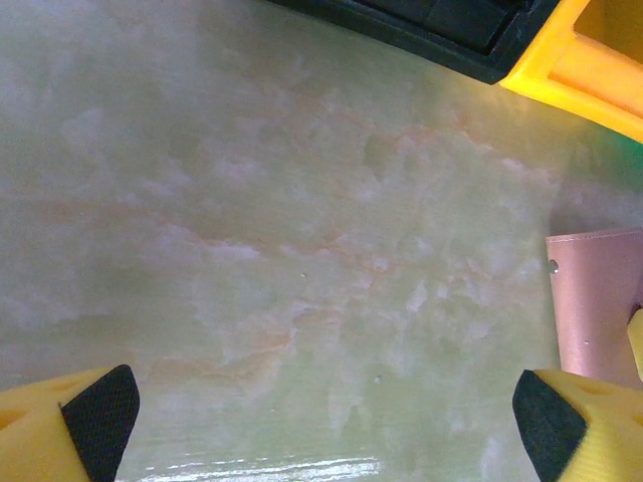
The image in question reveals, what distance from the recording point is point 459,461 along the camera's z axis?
17.8 cm

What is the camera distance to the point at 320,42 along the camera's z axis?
166 millimetres

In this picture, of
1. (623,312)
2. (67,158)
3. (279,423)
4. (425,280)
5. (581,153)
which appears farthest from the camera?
(581,153)

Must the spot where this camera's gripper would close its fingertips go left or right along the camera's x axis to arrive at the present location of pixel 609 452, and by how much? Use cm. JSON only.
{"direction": "right", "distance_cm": 4.7}

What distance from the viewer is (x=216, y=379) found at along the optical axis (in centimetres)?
13.9

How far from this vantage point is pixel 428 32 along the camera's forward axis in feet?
0.48

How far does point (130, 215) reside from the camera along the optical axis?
0.13m

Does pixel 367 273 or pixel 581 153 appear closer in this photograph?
pixel 367 273

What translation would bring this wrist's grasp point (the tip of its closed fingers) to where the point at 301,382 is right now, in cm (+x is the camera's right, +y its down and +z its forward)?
(-0.9, 2.5, 5.6)

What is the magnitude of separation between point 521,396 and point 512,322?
11.8 cm

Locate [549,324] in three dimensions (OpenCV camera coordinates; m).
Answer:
(0.121, 0.045, 0.208)

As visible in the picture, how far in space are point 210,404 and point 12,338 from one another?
6.4cm

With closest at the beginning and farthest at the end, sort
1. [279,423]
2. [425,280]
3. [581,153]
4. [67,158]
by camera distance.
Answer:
[67,158] < [279,423] < [425,280] < [581,153]

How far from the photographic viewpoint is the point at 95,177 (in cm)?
12.9

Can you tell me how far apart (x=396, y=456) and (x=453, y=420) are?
0.03 metres

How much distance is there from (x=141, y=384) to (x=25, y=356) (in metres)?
0.03

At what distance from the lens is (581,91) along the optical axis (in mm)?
178

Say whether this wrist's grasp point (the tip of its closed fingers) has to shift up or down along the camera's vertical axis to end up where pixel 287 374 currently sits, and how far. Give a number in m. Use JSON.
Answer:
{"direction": "down", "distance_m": 0.021}

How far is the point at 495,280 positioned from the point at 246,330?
12.5 cm

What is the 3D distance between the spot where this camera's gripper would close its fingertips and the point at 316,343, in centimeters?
6.1

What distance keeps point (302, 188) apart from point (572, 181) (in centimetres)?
16.6

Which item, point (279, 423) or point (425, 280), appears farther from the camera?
point (425, 280)

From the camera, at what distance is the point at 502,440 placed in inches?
7.45

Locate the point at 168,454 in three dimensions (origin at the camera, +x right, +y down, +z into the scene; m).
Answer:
(-0.051, 0.072, 0.131)

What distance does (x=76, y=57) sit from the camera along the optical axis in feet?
0.42

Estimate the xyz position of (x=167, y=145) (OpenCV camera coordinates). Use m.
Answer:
(-0.054, -0.034, 0.138)

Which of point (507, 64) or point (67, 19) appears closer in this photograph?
point (67, 19)
